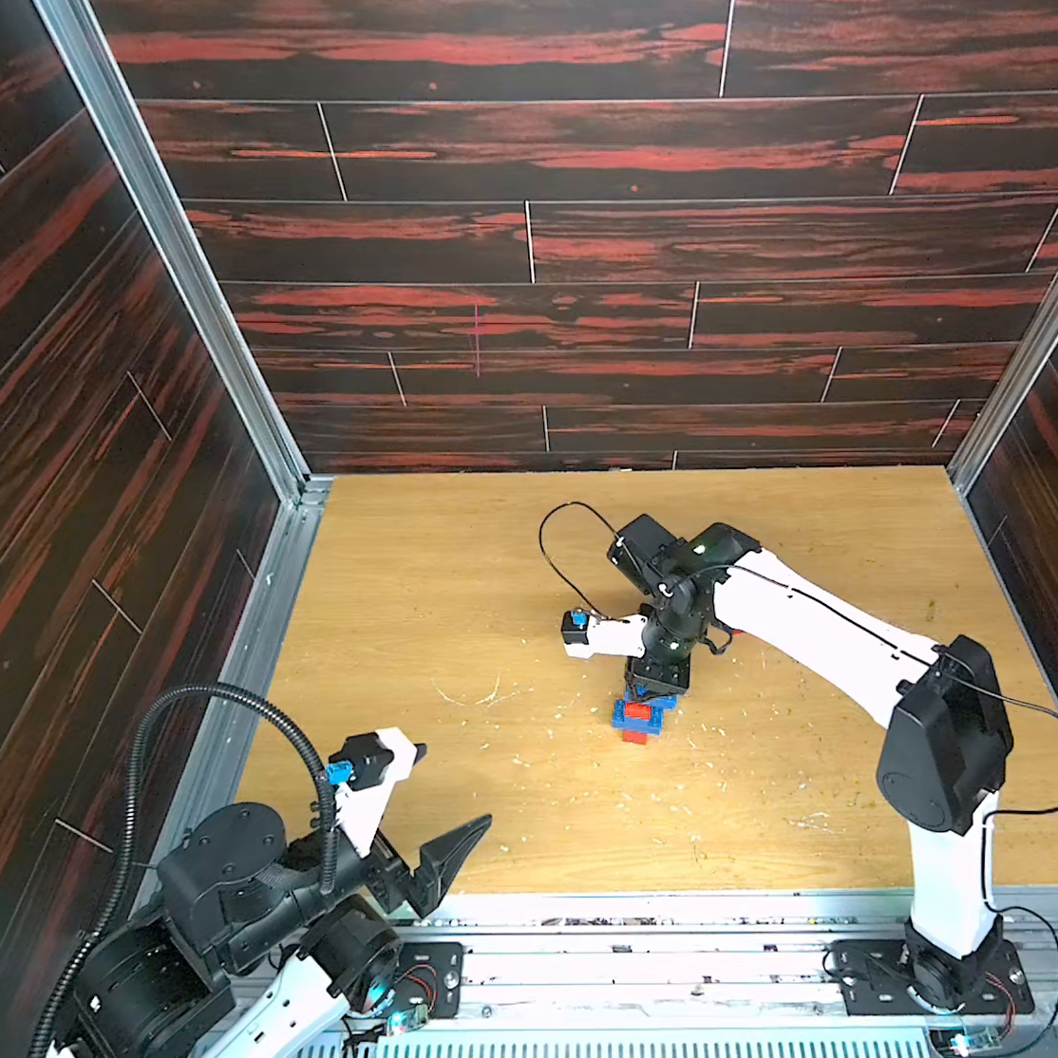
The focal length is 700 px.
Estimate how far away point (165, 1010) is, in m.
0.429
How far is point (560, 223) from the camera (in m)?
0.890
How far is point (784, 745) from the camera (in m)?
0.925
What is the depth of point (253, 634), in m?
1.079
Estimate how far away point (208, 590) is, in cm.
99.8
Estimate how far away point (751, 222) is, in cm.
88.8
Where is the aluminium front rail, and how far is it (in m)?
(549, 973), 0.766 m
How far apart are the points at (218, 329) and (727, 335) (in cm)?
72.8
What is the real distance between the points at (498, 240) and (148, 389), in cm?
47.8
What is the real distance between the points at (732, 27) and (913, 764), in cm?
73.9
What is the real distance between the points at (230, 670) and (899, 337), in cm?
112.0
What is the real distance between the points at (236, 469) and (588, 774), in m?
0.721
